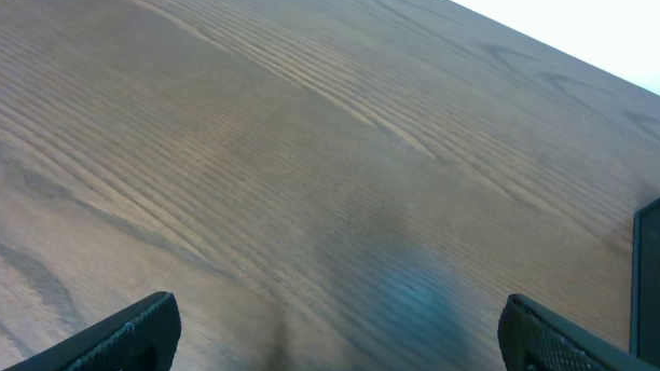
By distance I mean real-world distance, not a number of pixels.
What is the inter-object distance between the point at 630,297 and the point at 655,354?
2.17 inches

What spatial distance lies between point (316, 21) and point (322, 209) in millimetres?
264

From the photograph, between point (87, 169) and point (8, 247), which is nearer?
point (8, 247)

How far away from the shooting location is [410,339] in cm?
21.0

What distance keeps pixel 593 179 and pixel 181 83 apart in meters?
0.40

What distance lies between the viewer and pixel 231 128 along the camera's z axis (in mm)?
282

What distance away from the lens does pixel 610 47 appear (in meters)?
0.50

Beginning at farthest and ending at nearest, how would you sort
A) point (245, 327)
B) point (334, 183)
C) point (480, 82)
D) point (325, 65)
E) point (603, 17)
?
1. point (603, 17)
2. point (480, 82)
3. point (325, 65)
4. point (334, 183)
5. point (245, 327)

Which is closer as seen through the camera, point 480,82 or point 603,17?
point 480,82

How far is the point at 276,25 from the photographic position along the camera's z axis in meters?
0.39

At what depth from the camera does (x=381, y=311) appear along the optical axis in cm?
21.7

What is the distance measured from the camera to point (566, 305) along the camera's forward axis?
24.5 cm

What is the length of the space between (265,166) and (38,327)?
0.520ft

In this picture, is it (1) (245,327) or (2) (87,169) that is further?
(2) (87,169)

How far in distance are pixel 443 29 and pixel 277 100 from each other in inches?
11.30

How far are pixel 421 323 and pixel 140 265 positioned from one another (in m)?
0.17

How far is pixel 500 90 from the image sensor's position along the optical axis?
404 millimetres

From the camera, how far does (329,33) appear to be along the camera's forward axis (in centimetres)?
40.0

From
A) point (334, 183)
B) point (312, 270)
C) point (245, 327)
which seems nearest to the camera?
point (245, 327)

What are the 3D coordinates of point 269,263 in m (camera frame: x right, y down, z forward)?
(-0.038, 0.049, 0.221)

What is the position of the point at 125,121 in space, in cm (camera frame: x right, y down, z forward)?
(-15.4, -4.8, 26.5)

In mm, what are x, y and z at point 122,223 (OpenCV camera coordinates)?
(-129, 24, 218)

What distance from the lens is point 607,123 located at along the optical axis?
41.2 cm
